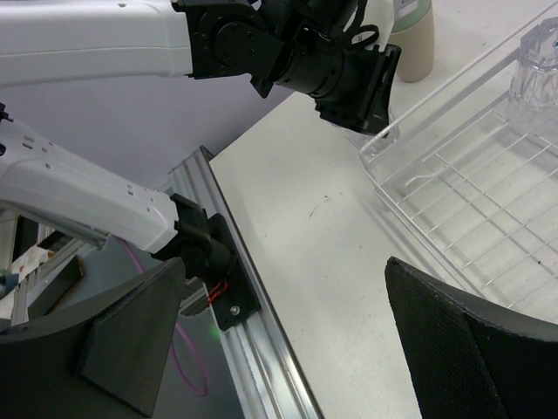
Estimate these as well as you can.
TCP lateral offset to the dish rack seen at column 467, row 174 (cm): right: 23.2
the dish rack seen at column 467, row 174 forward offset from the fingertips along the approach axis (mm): 236
